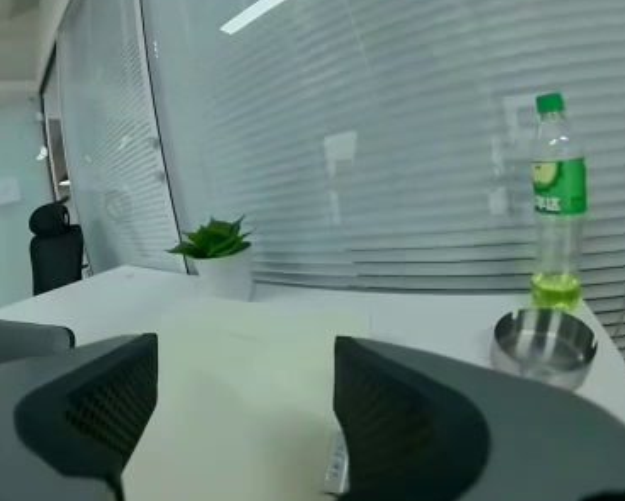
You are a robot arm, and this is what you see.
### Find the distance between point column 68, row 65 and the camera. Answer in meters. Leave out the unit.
0.698

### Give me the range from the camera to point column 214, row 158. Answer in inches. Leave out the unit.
19.6

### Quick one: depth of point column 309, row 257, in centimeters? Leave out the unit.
47.5

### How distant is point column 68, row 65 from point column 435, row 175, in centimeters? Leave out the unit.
163.1

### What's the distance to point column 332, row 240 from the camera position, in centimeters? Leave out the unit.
44.5

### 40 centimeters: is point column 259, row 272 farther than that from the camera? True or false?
True

